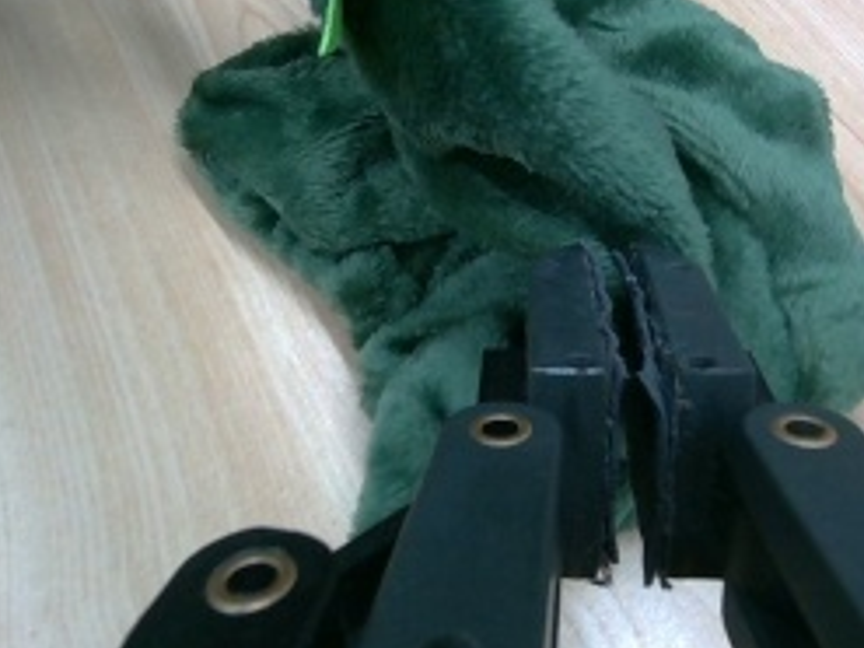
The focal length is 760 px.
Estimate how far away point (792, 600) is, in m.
0.061
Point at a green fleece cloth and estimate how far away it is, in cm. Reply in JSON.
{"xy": [543, 110], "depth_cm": 10.4}
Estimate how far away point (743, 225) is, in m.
0.134
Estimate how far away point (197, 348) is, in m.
0.175
